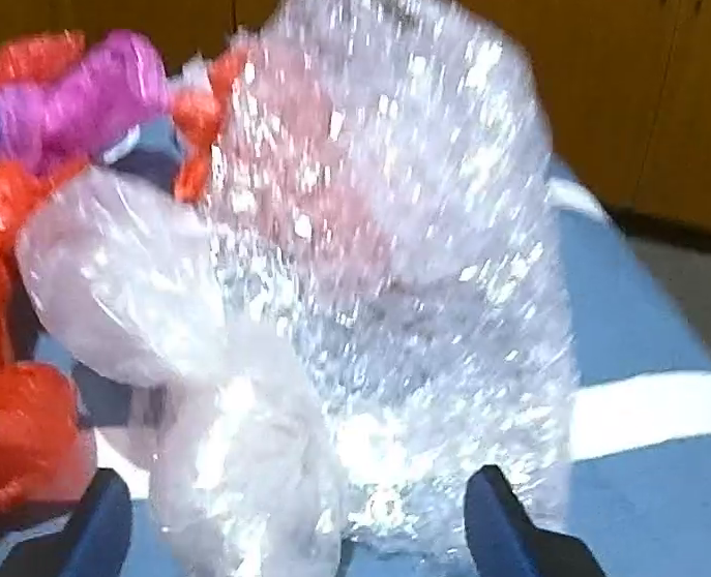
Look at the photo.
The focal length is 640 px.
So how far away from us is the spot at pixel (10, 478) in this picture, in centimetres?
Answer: 15.5 cm
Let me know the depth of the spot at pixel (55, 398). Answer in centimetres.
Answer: 17.1 cm
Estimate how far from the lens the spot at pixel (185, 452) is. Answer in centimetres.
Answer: 13.5 cm
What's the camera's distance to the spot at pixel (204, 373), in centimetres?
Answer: 14.8 cm
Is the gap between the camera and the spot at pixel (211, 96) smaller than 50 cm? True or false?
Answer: True
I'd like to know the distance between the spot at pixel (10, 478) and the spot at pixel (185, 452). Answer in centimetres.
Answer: 6.5 cm
